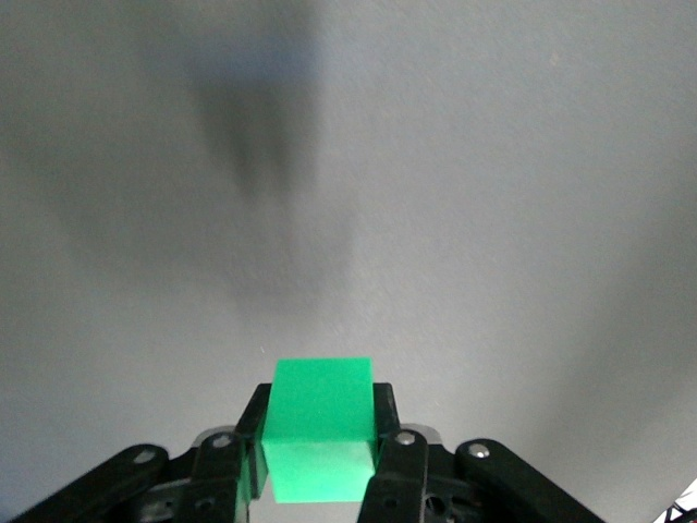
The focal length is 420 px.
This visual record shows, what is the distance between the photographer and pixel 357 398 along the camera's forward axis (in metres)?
0.14

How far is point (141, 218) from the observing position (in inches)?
8.03

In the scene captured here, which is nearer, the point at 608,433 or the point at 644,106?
the point at 644,106

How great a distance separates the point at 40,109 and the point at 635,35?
0.25 meters

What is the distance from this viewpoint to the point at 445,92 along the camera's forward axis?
0.18 meters

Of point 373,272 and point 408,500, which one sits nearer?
point 408,500

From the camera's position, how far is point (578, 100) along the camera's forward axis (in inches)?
7.55

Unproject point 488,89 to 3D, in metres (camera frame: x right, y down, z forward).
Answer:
(0.060, -0.078, 0.185)

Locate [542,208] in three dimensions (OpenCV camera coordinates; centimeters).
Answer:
(10.1, -3.0, 22.2)

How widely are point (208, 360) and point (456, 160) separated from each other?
186mm

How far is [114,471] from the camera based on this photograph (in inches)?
4.11

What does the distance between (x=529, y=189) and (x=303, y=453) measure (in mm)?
168

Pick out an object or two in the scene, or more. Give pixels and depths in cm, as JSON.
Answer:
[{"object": "green cube", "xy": [321, 428], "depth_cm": 12.5}]

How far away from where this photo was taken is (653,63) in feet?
0.61

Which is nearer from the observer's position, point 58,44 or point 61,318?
point 58,44

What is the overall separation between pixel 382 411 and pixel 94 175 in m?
0.16

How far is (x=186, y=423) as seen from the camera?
293 millimetres

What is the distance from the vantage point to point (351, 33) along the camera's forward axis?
16.8 centimetres
